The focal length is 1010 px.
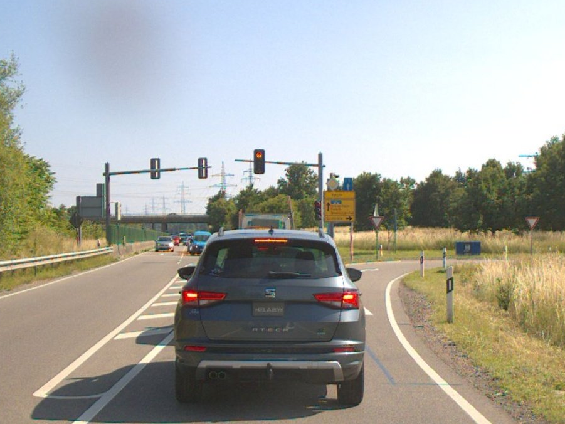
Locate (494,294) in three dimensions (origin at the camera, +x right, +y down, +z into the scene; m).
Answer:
(5.27, 1.95, 25.05)

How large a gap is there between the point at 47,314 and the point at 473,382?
11316 mm

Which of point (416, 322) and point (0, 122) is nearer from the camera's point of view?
point (416, 322)

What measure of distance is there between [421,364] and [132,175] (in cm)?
5885

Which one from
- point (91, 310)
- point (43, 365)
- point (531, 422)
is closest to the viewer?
point (531, 422)

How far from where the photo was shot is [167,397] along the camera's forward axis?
9804 millimetres

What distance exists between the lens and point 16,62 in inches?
1587

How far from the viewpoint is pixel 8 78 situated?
40.6 metres

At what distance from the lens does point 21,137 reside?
4075cm

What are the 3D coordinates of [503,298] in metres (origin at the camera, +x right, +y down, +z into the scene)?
(5.06, 1.88, 23.00)

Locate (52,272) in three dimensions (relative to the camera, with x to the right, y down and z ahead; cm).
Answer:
(-881, 220, 3892)

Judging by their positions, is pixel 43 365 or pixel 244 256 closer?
pixel 244 256

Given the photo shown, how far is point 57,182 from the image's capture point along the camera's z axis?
61.2 meters

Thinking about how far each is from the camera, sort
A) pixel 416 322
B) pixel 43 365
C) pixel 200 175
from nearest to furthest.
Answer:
pixel 43 365 < pixel 416 322 < pixel 200 175

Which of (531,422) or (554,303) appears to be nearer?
(531,422)

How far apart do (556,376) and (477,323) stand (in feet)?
21.4

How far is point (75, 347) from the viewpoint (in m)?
14.3

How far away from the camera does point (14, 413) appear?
8.85m

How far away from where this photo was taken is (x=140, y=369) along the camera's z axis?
473 inches

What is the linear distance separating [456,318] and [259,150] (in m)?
40.7

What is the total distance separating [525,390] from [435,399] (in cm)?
121

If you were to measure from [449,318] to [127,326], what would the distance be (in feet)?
20.4

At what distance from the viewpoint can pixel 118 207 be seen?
70323mm
